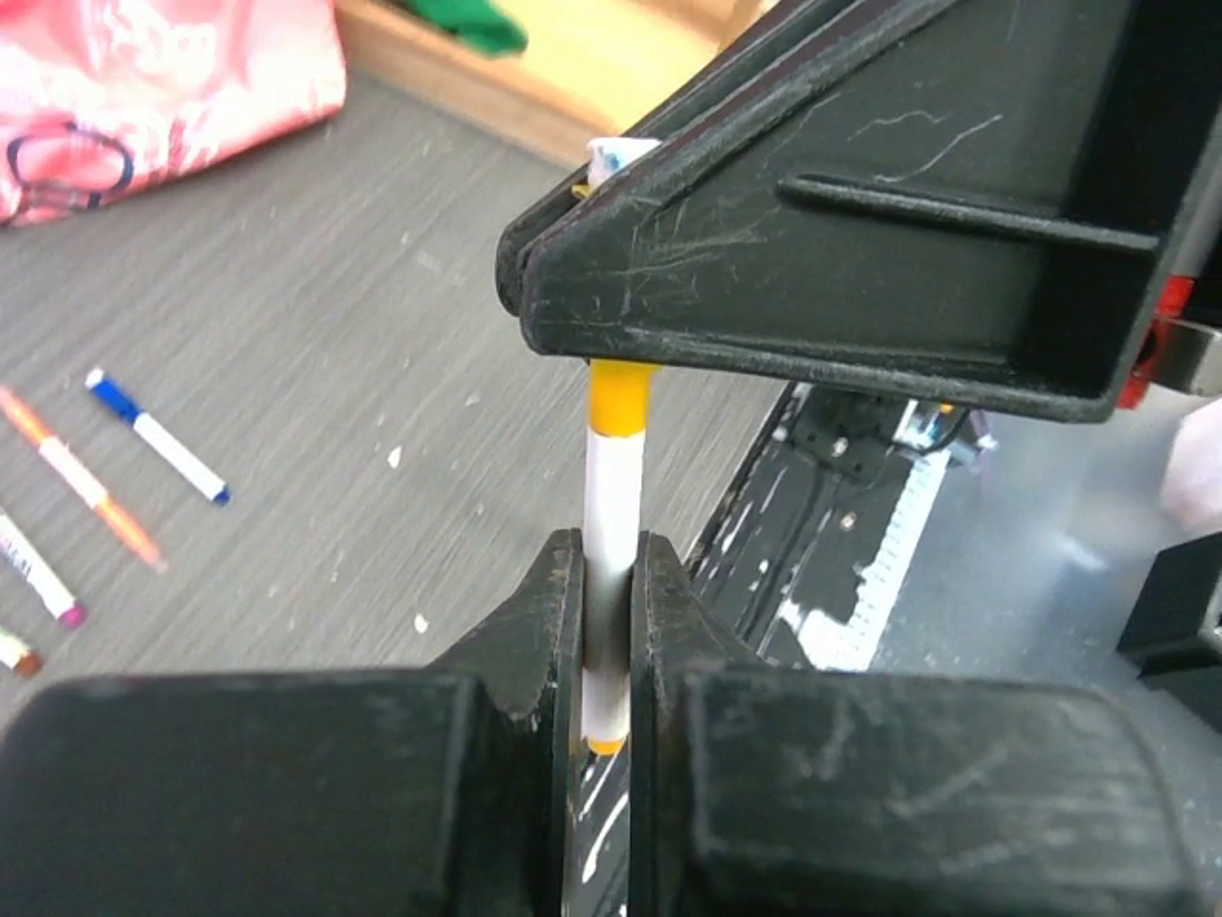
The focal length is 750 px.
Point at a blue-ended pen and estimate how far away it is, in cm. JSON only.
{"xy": [100, 383], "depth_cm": 43.5}
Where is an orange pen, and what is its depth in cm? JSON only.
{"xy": [23, 419], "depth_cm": 42.5}
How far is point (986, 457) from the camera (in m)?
0.578
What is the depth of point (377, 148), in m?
0.562
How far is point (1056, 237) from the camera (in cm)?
9.8
